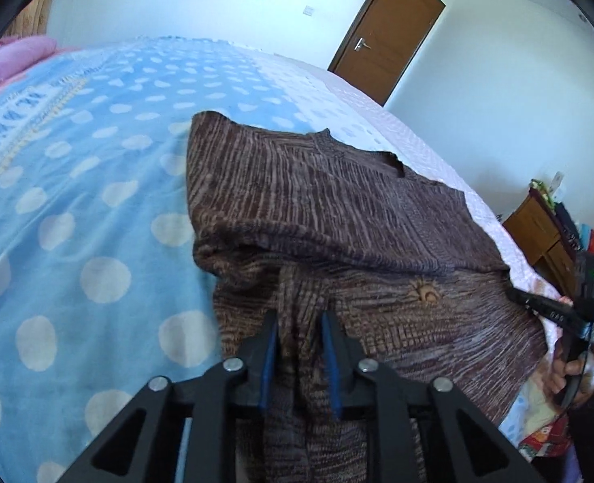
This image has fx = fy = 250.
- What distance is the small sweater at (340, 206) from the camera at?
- 20.3 cm
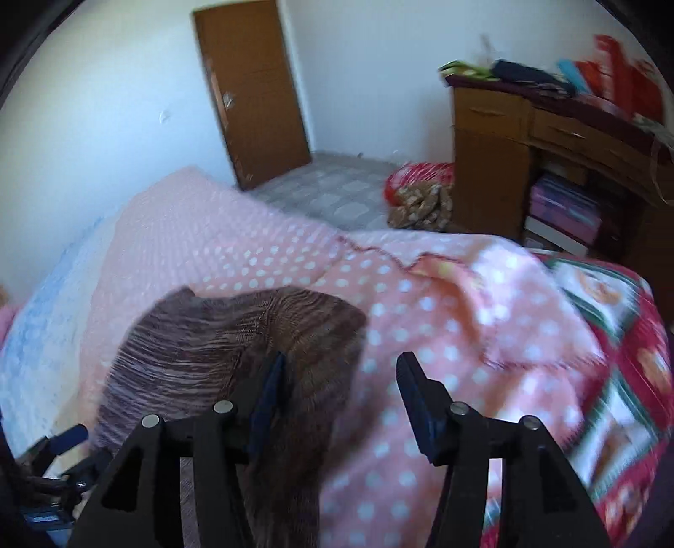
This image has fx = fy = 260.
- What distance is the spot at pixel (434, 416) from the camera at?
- 7.2 cm
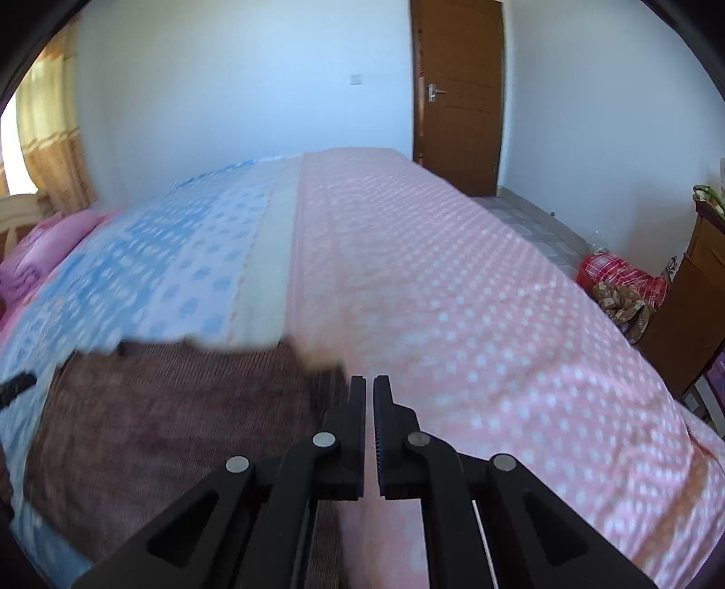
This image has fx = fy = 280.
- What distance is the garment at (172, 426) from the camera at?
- 17.8 cm
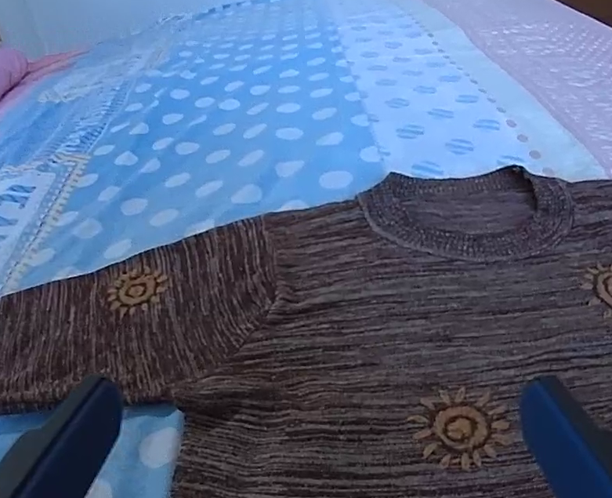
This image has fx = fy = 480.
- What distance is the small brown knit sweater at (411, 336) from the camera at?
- 29.7 cm
